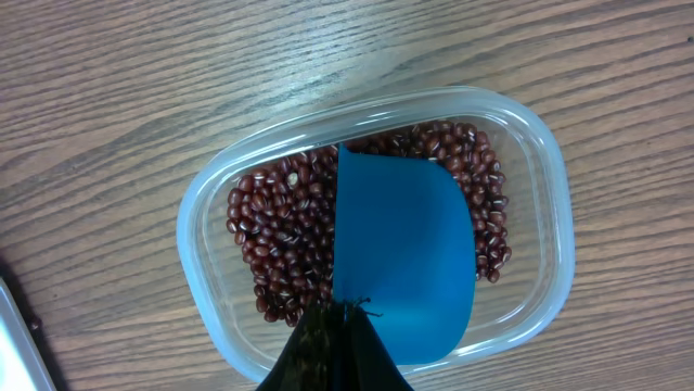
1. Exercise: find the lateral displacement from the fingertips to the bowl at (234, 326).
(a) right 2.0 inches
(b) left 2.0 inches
b
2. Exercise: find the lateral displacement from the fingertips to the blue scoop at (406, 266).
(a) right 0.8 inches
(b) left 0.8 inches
a
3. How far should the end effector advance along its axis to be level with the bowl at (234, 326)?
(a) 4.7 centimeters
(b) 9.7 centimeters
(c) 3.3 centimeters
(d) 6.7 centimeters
a
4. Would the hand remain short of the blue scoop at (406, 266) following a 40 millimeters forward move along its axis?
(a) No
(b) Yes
a
